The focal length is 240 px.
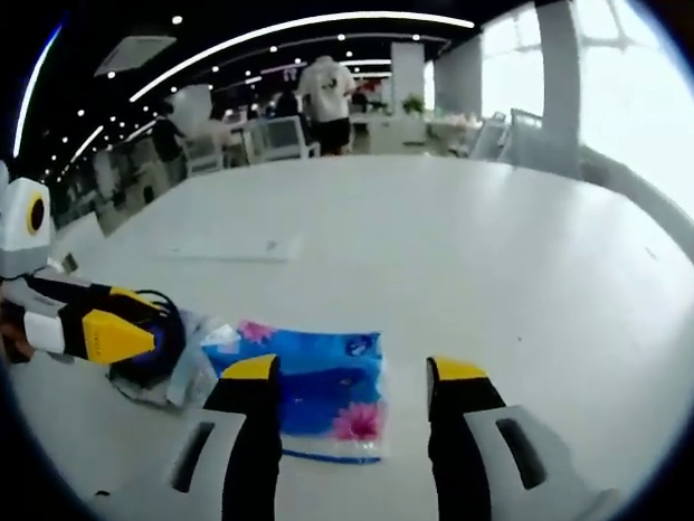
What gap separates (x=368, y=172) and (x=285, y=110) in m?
1.885

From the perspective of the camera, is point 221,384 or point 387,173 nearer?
point 221,384

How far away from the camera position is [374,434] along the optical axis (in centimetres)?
13.1

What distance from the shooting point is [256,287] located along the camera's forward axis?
267 millimetres

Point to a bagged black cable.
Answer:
(159,349)

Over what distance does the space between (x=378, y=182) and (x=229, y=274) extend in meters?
0.391

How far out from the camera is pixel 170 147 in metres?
2.273

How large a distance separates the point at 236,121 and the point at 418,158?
10.021 feet

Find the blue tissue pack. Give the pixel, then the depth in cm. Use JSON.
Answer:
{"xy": [313, 389], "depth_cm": 14.0}

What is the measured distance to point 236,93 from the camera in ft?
7.868

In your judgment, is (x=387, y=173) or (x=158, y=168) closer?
(x=387, y=173)

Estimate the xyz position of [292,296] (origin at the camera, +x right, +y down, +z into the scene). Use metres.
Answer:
(-0.060, 0.040, 0.252)

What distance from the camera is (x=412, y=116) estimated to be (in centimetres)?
252.3

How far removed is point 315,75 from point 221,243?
2.306m

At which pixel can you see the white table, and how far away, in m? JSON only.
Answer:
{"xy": [460, 249], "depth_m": 0.296}

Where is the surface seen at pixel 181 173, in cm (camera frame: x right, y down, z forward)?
(-227.6, -117.3, 251.4)

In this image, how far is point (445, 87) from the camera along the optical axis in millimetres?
3773

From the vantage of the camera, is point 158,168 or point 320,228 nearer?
point 320,228

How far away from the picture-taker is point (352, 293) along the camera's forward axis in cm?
24.9

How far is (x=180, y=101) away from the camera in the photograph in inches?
85.79
